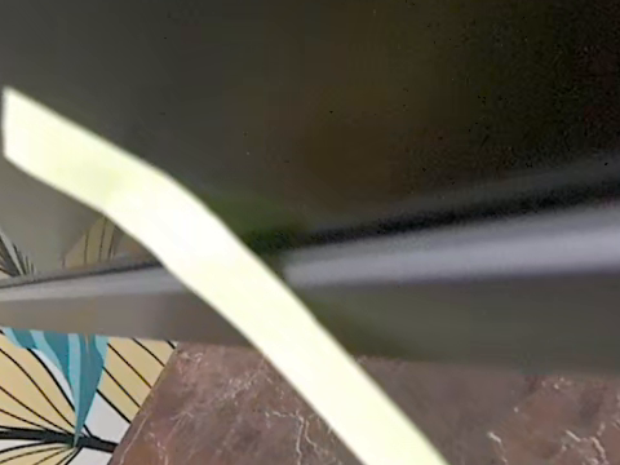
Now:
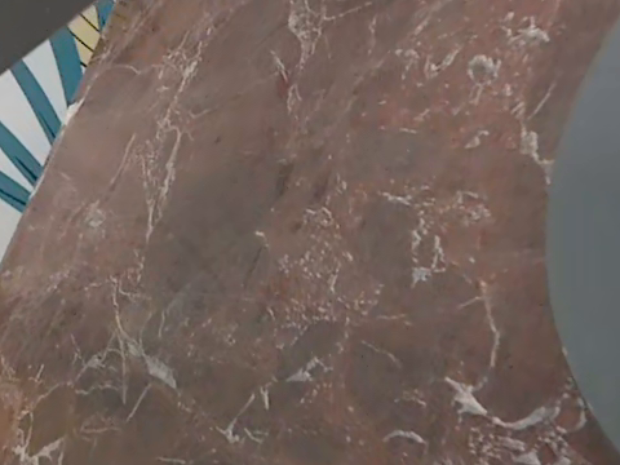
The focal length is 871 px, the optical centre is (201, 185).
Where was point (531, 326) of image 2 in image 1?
out of view
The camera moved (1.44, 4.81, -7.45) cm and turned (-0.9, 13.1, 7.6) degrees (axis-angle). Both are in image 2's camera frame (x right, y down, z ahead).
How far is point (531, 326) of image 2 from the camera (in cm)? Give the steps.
In image 1: out of view, so can't triangulate
Estimated depth ≈ 26.0 cm
